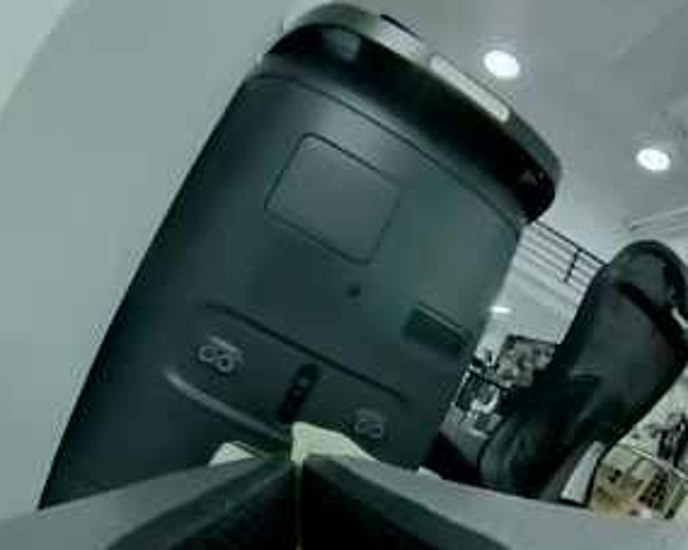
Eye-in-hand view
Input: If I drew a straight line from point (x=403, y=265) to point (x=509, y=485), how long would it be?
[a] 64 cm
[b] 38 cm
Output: a
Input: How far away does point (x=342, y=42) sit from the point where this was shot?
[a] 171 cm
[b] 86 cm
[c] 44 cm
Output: c
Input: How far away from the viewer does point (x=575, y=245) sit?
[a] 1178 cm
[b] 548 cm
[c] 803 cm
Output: b
